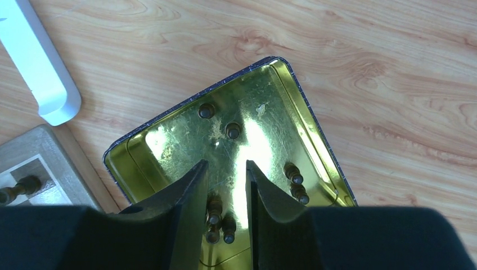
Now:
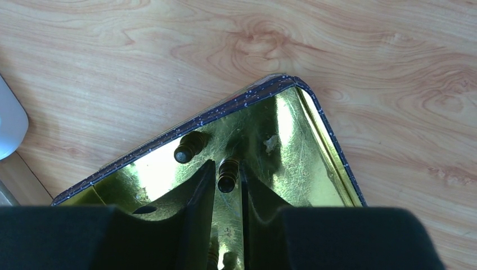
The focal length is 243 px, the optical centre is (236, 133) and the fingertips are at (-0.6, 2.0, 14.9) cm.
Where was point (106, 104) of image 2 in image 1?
[143, 85]
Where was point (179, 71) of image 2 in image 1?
[197, 61]
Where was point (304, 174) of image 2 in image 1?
[285, 134]
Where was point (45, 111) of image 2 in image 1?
[94, 91]
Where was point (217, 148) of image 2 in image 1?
[224, 114]
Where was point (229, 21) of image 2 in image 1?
[233, 29]
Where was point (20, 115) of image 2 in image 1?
[75, 93]
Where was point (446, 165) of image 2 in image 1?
[373, 124]
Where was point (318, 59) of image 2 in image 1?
[289, 55]
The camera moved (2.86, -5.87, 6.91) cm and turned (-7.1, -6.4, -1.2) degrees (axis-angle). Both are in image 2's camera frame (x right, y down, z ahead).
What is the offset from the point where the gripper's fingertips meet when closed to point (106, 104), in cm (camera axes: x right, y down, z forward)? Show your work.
Same point in image 1: (143, 85)
Lens distortion: small
Without the rotation = (143, 85) rotated by (7.1, 6.4, 1.2) degrees = (172, 53)
Shift in x = 172 − 106 = 66 px
Pixels from centre = 172 − 236 = -64 px
Depth = (focal length × move right − pixels from centre × move ahead) / shift = (243 × 2.86 − (-64) × 6.91) / 66 = (694.98 − (-442.24)) / 66 = 1137.22 / 66 = 17.2 cm
Right of the camera = (x − centre x) × depth / focal length = (106 − 236) × 17.2 / 243 = -9.2 cm
Down from the camera = (y − centre y) × depth / focal length = (104 − 133) × 17.2 / 243 = -2.1 cm
From the fingertips = (right, down, depth) − fingertips = (-9.2, -2.1, 17.2) − (-0.6, 2.0, 14.9) = (-8.6, -4.1, 2.3) cm
Between the fingers? no
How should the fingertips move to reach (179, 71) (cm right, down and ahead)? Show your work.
Same point in image 1: (197, 61)
Lens distortion: small
Without the rotation = (197, 61) rotated by (7.1, 6.4, 1.2) degrees = (225, 27)
Shift in x = 225 − 179 = 46 px
Pixels from centre = 225 − 236 = -11 px
Depth = (focal length × move right − pixels from centre × move ahead) / shift = (243 × 2.86 − (-11) × 6.91) / 46 = (694.98 − (-76.01)) / 46 = 770.99 / 46 = 16.8 cm
Right of the camera = (x − centre x) × depth / focal length = (179 − 236) × 16.8 / 243 = -3.9 cm
Down from the camera = (y − centre y) × depth / focal length = (71 − 133) × 16.8 / 243 = -4.3 cm
From the fingertips = (right, down, depth) − fingertips = (-3.9, -4.3, 16.8) − (-0.6, 2.0, 14.9) = (-3.3, -6.3, 1.9) cm
Between the fingers? no
